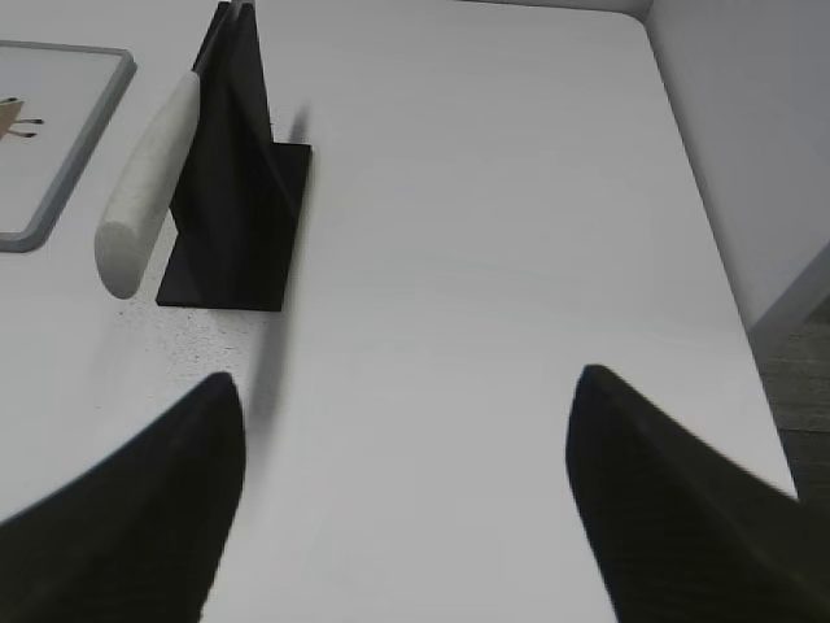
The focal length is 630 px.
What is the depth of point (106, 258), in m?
0.251
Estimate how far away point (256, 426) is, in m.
0.361
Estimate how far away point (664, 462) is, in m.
0.084
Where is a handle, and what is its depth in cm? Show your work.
Position in the image: (136, 208)
Endpoints: (123, 172), (173, 191)
Apparent size = sqrt((173 - 123)^2 + (191 - 172)^2) = 53 px
True size: about 2.2 cm
Depth = focal length * true size / apparent size = 630 * 2.2 / 53 = 26.2 cm
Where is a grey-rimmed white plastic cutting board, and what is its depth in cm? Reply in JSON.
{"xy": [61, 91], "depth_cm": 51.5}
